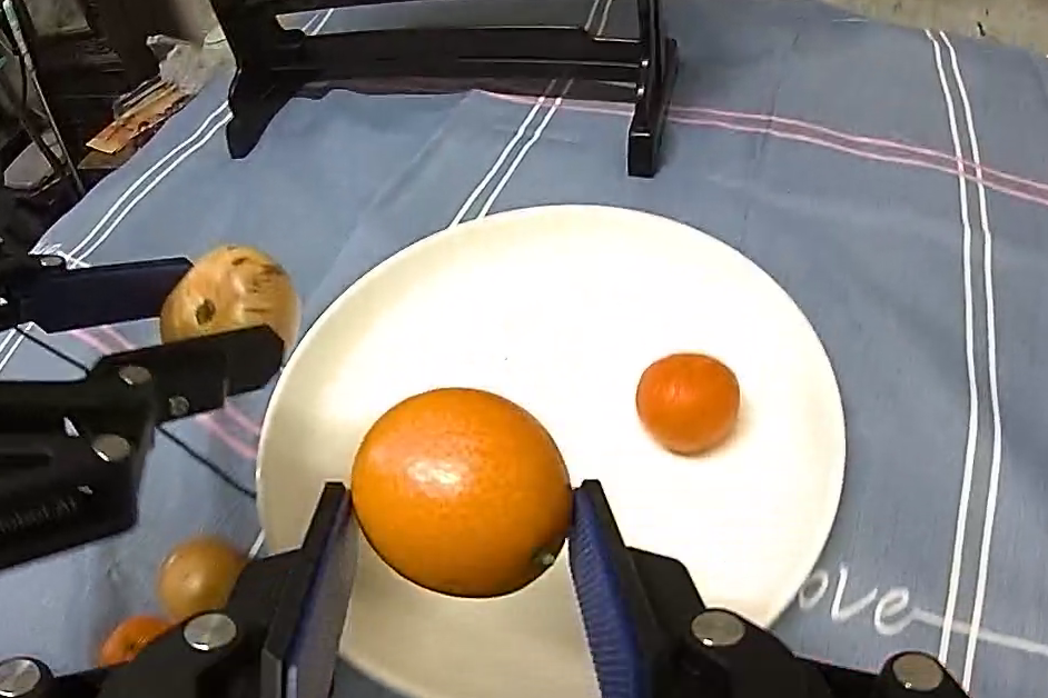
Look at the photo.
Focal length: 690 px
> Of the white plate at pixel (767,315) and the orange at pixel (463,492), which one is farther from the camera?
white plate
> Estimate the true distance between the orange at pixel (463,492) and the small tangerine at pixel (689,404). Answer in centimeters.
18.2
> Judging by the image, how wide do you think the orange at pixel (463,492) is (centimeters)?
3.8
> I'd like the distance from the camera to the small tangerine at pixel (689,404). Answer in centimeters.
26.4
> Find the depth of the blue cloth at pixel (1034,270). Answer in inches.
11.1
